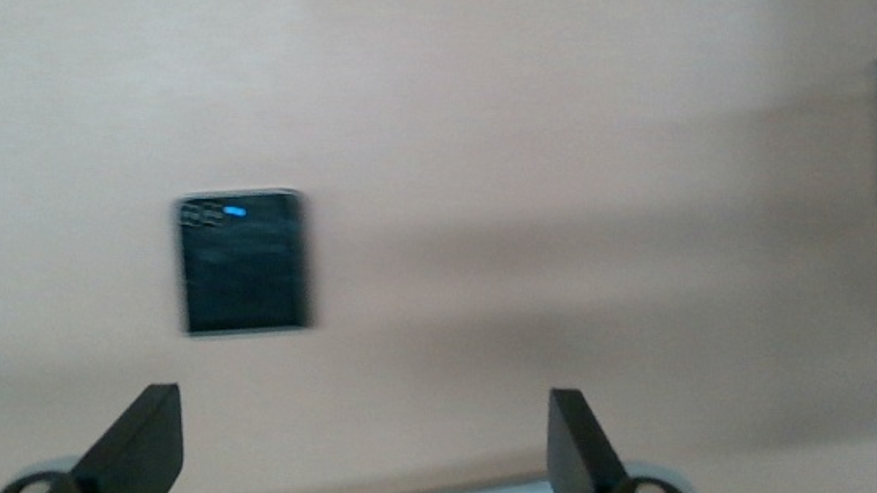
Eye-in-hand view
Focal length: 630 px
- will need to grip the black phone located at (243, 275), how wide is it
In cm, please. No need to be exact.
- 7 centimeters
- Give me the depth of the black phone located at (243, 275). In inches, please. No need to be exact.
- 15 inches
